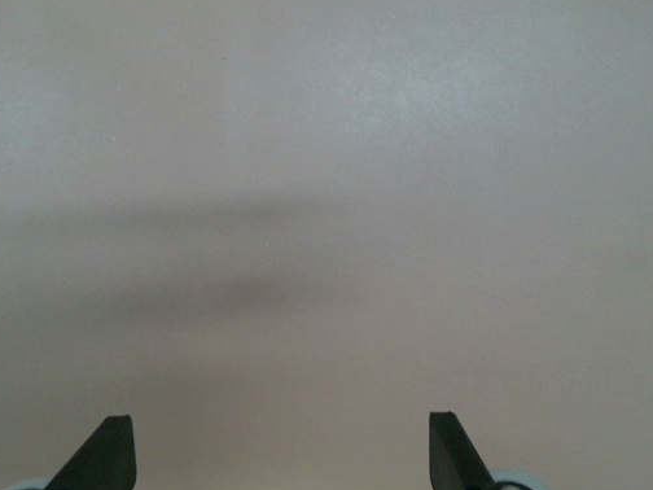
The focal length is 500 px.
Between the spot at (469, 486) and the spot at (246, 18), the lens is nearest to the spot at (469, 486).
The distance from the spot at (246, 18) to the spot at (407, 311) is 39 centimeters.
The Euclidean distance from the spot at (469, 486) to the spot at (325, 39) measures 52 centimeters.
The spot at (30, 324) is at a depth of 62 centimeters.
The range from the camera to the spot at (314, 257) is 61 centimeters.
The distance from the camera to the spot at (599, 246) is 60 centimeters.
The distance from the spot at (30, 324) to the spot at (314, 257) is 37 centimeters.
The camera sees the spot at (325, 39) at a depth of 55 centimeters.
